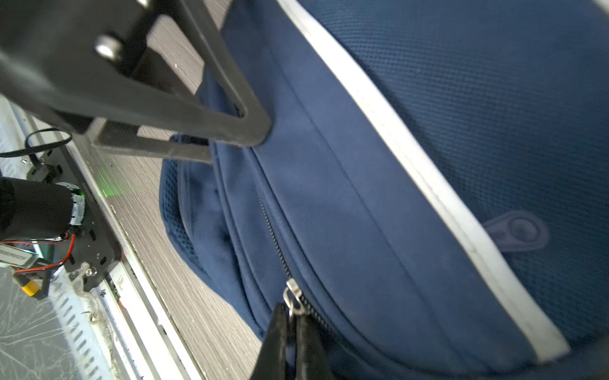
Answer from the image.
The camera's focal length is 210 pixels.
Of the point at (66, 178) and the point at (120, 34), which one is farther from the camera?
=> The point at (66, 178).
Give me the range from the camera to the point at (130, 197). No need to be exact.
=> 270 mm.
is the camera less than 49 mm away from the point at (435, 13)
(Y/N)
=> N.
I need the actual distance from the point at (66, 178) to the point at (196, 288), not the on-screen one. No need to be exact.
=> 239 mm.
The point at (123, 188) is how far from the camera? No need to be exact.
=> 275 mm.
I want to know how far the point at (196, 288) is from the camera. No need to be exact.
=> 230 mm.
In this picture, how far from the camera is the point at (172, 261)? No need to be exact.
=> 242 mm.
